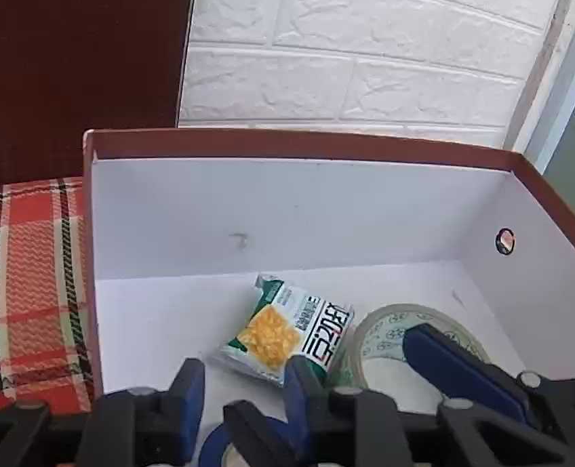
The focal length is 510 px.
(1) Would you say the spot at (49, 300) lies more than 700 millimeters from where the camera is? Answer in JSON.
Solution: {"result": false}
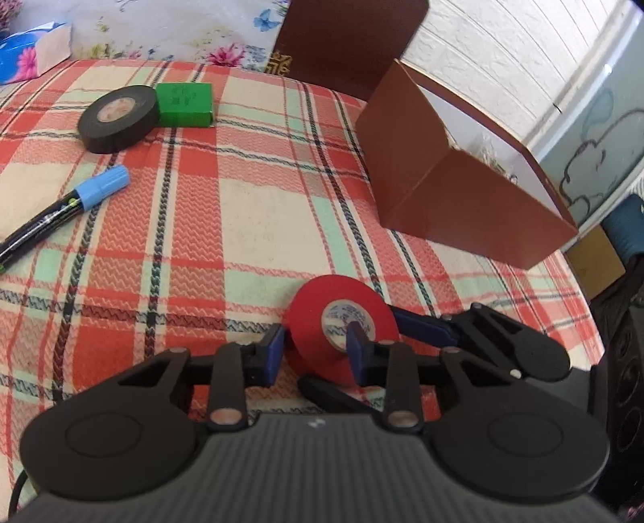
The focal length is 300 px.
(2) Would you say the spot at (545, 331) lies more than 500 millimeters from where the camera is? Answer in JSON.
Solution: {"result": false}
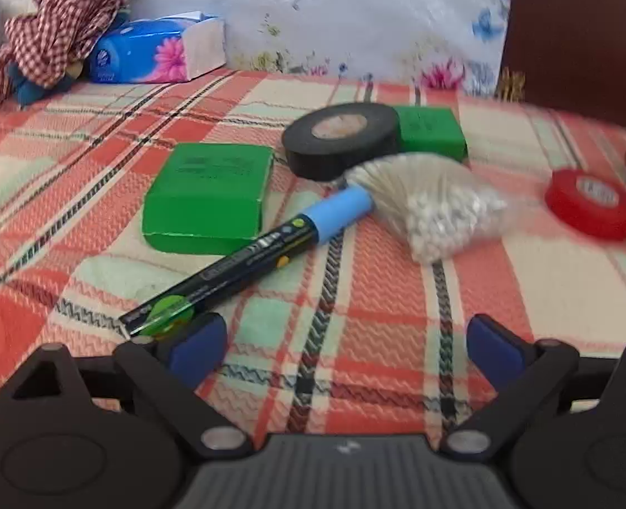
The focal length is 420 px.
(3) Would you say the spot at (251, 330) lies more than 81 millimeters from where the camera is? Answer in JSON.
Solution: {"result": true}
